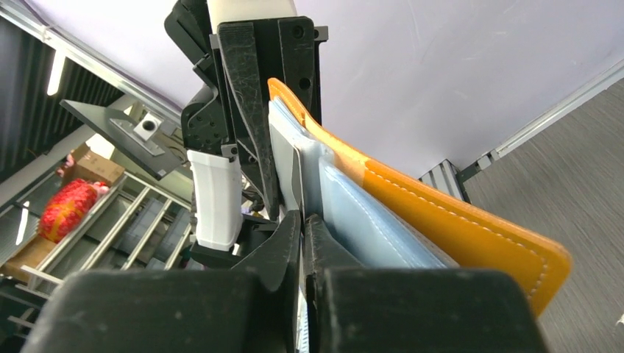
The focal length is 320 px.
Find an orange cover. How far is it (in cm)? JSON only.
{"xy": [486, 243], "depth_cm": 8.2}
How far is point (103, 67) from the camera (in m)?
0.640
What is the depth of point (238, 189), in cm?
41.0
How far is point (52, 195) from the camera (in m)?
3.644
